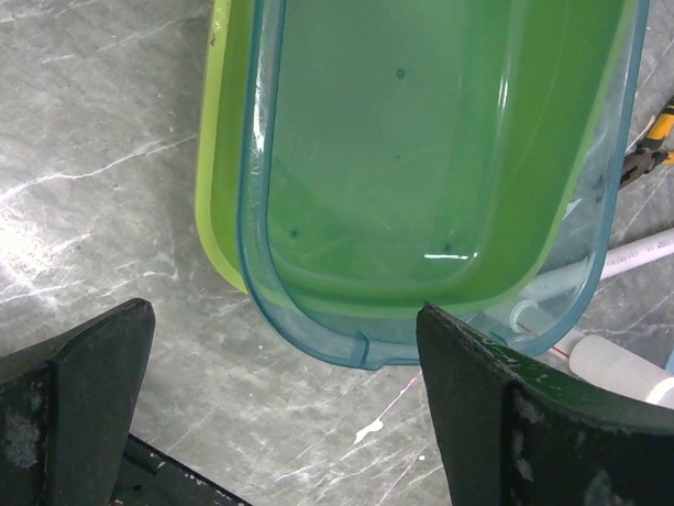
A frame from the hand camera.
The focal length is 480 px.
Seen from the camera, the point at [606, 15] lies at a depth of 13.3 inches.
The camera is separated from the point at [185, 190] by 12.9 inches.
As for the point at [428, 360] and the point at [232, 123], the farther away is the point at [232, 123].
Comparing how far the point at [501, 189] and the point at [92, 152] are from the camera, the farther is the point at [501, 189].
A straight line from the point at [501, 189] to the point at [159, 329] would be 11.4 inches long.
The z-distance from the camera to the point at [159, 329] is 13.7 inches.
